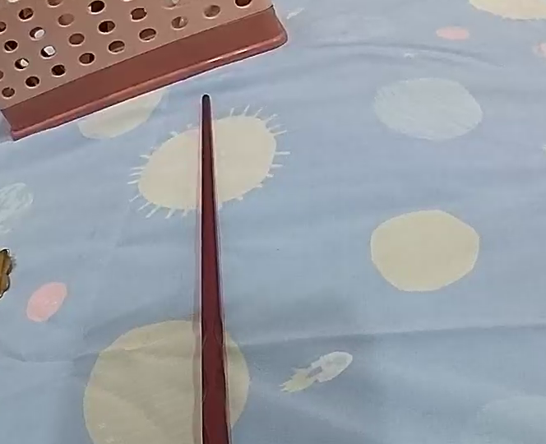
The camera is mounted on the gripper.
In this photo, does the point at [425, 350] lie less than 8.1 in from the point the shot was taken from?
Yes
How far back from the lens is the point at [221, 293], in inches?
I'd estimate 6.5 in.
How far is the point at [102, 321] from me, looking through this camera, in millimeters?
The camera is 168 mm from the point at [102, 321].
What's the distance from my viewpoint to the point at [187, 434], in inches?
5.1 in, roughly.
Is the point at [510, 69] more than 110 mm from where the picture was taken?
Yes
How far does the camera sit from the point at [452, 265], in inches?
About 6.0 in from the camera.
